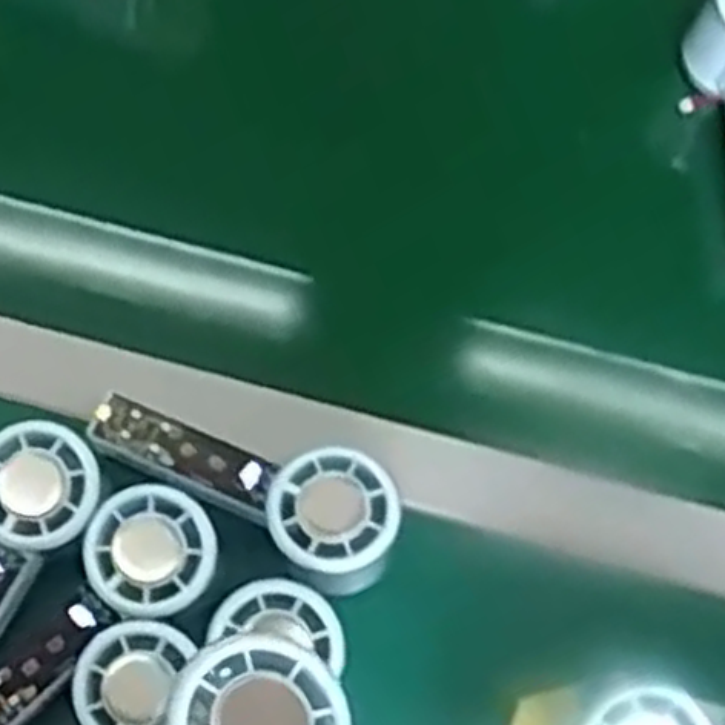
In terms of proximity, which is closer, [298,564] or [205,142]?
[298,564]

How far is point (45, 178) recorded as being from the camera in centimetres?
104.8

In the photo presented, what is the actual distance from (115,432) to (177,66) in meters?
0.52

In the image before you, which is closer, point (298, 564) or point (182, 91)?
point (298, 564)

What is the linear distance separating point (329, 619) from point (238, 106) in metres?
0.61

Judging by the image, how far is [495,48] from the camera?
827 mm

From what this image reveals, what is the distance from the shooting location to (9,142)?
101.4cm

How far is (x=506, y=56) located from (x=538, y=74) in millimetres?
26

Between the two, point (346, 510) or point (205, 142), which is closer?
point (346, 510)

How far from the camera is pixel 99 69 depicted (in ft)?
3.15

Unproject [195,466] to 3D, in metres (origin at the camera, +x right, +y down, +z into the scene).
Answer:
(-0.077, 0.048, 0.506)

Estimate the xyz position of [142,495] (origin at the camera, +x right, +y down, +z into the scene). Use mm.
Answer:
(-97, 58, 477)

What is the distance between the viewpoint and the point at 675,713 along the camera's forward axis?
46.6 cm

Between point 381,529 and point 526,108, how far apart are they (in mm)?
482

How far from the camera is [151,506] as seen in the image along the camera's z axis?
47.8cm

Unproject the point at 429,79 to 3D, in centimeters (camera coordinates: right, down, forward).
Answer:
(4.7, -20.9, 89.2)

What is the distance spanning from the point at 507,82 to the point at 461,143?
9.5cm

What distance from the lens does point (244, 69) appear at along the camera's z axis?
3.095 ft

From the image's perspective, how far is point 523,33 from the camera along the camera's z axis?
2.634 feet

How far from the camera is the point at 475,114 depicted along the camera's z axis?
0.93 m

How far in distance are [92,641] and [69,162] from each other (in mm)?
671
